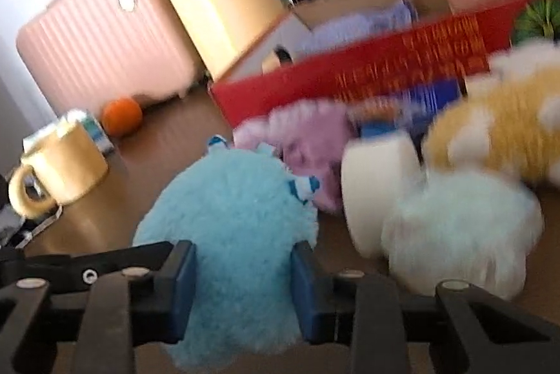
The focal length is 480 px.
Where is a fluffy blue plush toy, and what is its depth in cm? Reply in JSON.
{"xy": [242, 210], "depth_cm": 15.1}
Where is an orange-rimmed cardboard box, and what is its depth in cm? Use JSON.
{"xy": [443, 44], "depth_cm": 32.5}
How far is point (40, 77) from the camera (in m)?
0.801
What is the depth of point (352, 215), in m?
0.248
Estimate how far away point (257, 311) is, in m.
0.139
